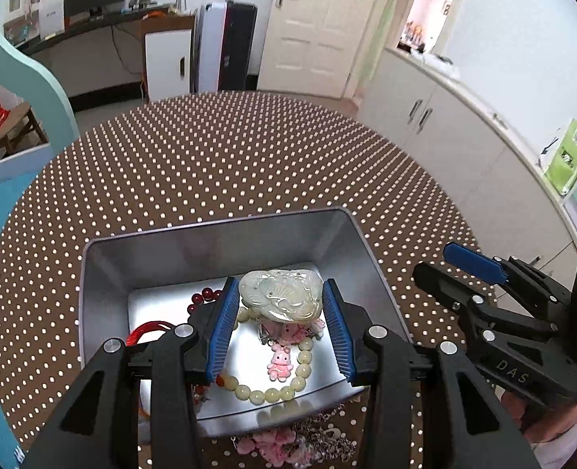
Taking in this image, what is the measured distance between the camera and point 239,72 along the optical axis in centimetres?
134.9

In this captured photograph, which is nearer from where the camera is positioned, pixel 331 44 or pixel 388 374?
pixel 388 374

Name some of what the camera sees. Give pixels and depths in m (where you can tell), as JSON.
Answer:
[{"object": "pale jade pendant", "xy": [280, 295], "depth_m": 0.115}, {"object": "red cord", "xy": [148, 330]}, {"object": "pink bunny charm", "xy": [279, 362], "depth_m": 0.140}, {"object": "pale bead bracelet", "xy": [280, 392]}, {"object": "silver metal tin", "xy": [216, 253], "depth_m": 0.139}]

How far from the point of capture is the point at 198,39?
1.050 metres

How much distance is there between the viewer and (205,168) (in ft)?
0.748

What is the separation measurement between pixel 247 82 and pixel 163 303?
2.173m

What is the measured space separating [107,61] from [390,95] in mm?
2041

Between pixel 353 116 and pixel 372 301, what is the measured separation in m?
2.197

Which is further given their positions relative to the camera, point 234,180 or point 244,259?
point 234,180

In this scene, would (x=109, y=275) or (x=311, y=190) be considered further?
(x=311, y=190)

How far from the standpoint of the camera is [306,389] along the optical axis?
13.5 centimetres

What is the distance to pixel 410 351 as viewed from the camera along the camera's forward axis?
0.070m

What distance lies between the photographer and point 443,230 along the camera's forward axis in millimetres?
255

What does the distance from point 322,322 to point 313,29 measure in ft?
6.992

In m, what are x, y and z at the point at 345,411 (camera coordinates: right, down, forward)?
(0.039, 0.120, 0.132)

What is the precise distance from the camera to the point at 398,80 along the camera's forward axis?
2.919 feet

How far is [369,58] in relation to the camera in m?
1.767

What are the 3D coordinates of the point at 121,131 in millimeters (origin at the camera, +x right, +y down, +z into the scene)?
(-209, -127, 237)
